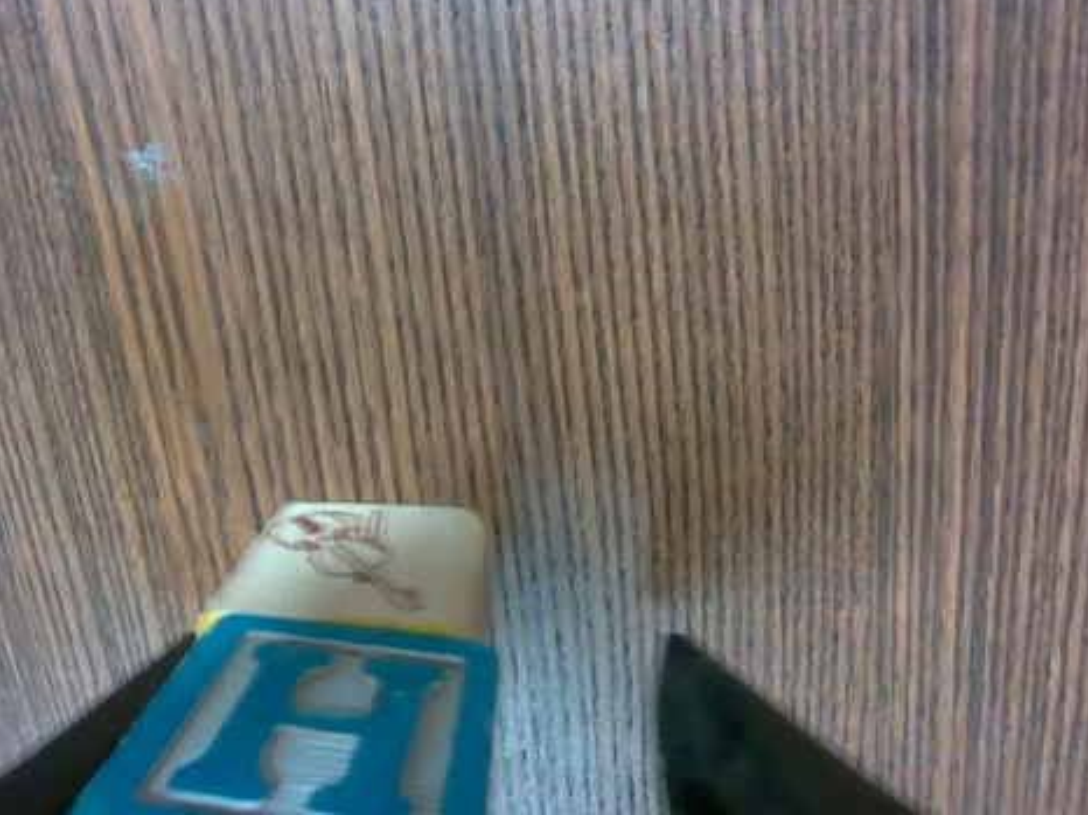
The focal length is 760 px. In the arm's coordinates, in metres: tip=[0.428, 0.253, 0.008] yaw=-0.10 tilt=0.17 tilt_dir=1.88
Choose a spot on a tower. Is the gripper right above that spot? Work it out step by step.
Tower: at (335, 587)
Spot straight below the gripper: (448, 586)
Offset right in the picture ≈ -0.011 m
Offset up in the picture ≈ 0.015 m
Picture right, in the arm's axes = (cos(yaw), sin(yaw)) = (cos(-0.10), sin(-0.10)) = (0.995, -0.100)
Picture up, in the arm's axes = (-sin(yaw), cos(yaw)) = (0.100, 0.995)
Move = offset right × picture right + offset up × picture up = -0.011 × (0.995, -0.100) + 0.015 × (0.100, 0.995) = (-0.009, 0.016) m
New position = tip + move = (0.428, 0.253) + (-0.009, 0.016) = (0.419, 0.269) m
Length of the move = √((-0.009)² + 0.016²) = 0.018 m
Lined up (within 0.02 m)? 0.018 < 0.02, so yes
